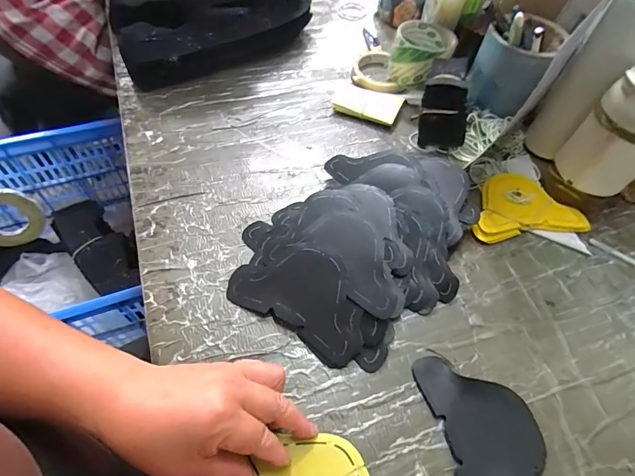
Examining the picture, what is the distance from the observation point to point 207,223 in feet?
1.382

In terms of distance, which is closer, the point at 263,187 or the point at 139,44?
the point at 263,187

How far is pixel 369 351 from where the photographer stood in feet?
1.135

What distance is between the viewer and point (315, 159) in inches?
19.34

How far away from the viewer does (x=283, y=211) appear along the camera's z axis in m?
0.433

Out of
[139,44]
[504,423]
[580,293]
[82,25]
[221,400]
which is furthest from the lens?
[82,25]

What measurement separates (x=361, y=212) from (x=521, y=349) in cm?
20.5

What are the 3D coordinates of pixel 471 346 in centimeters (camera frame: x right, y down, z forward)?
(15.0, 10.5, 36.5)

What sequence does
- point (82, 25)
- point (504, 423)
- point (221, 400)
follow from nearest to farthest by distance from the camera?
point (221, 400) → point (504, 423) → point (82, 25)

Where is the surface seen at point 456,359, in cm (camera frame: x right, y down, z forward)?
(13.2, 11.5, 35.6)

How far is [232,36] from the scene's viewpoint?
0.556 meters

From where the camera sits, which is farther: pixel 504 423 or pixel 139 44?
pixel 139 44

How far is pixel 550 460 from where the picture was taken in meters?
0.313

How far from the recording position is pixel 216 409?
0.245 meters

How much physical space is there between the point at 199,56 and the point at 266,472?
0.519m

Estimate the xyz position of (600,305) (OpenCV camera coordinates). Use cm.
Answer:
(29.8, 7.1, 39.6)

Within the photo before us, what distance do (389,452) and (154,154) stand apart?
41.7 cm

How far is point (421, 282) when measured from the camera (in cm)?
38.4

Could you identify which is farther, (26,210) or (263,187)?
(26,210)

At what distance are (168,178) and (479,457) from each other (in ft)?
1.394

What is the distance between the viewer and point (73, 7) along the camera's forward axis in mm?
725

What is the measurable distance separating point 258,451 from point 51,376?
0.491 feet

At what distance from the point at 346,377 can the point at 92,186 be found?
0.759 metres
